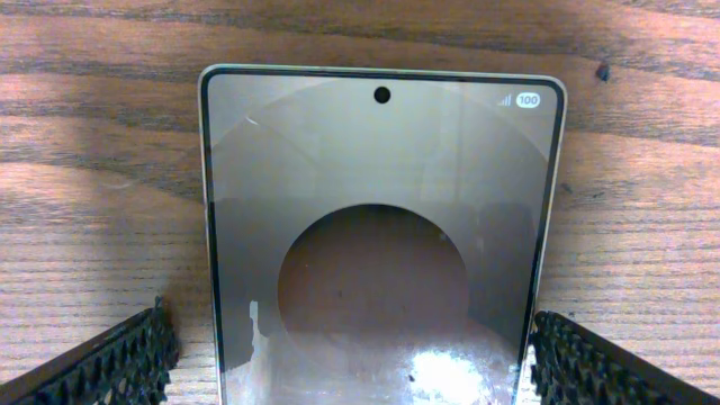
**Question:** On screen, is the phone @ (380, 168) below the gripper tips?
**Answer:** No.

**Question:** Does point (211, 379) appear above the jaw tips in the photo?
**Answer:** No.

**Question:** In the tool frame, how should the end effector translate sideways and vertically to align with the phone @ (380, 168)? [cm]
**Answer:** Move 0.5 centimetres right and 4.2 centimetres up.

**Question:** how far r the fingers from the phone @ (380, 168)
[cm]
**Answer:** Close to 4.3 centimetres.

